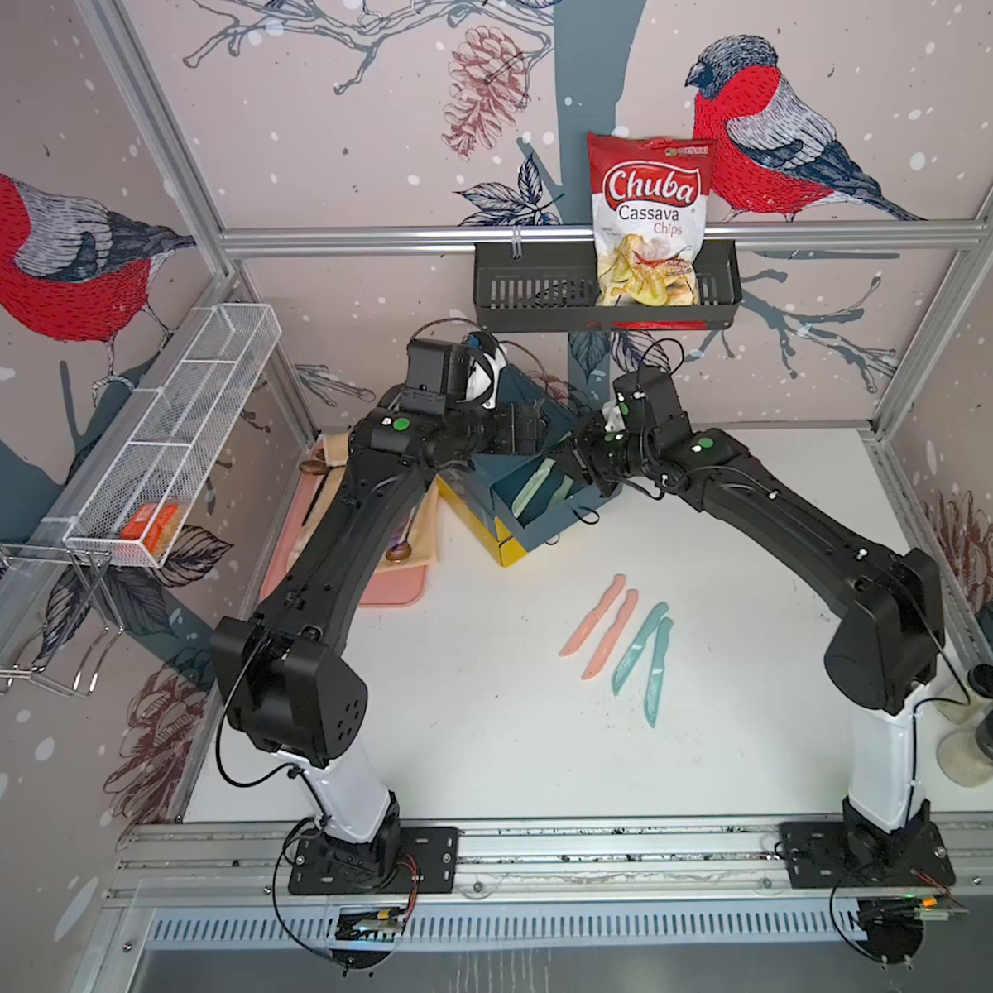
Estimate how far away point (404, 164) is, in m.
0.88
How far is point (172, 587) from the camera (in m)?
0.87
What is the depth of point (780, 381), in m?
1.22
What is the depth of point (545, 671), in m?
0.91
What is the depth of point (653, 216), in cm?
84.1
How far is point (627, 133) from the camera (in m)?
0.88
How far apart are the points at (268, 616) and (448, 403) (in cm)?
26.6
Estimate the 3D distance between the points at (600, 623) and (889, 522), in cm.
56.8
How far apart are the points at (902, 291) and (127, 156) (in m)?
1.22
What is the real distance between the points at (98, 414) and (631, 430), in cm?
65.5
